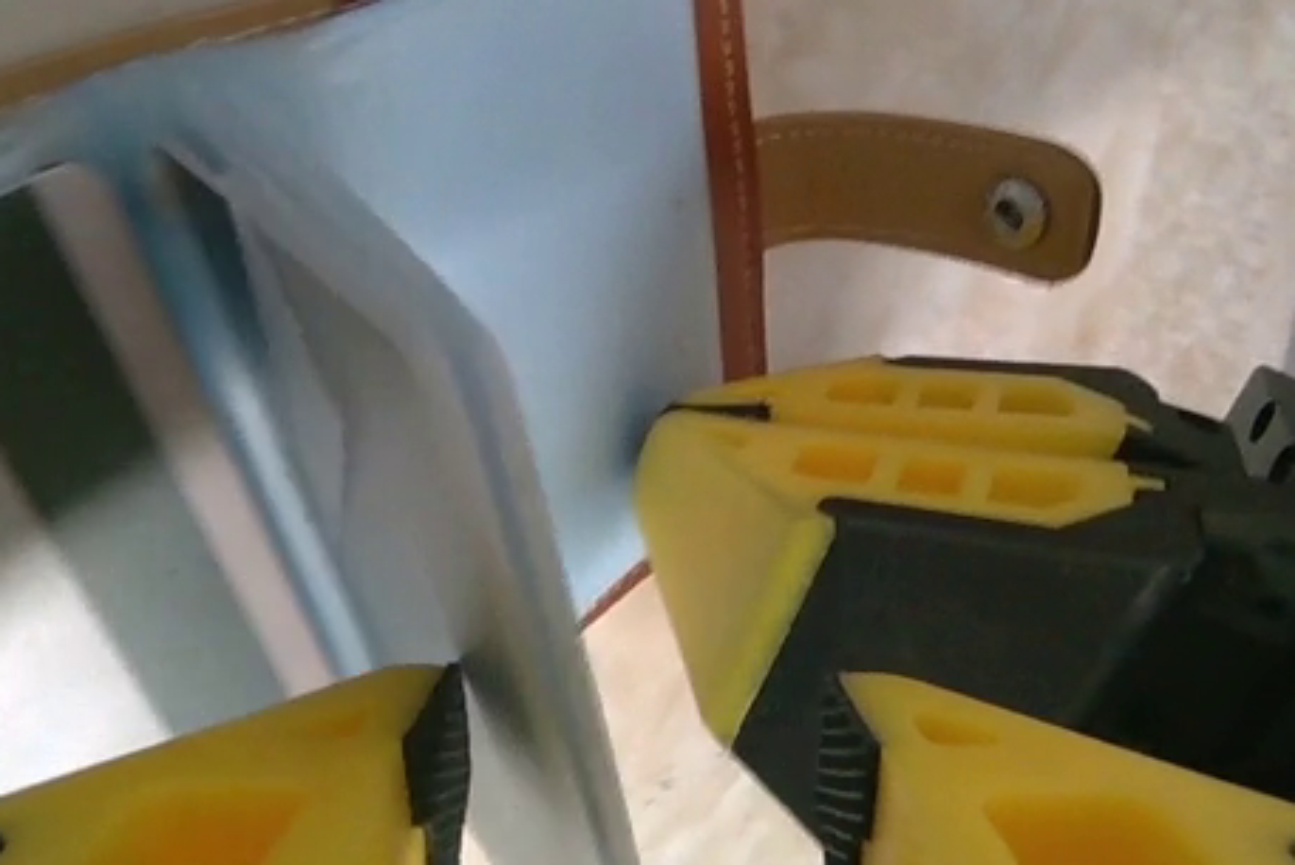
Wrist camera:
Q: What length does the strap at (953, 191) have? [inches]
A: 1.9
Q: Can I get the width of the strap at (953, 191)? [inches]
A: 0.7
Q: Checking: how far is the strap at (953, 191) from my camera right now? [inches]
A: 6.1
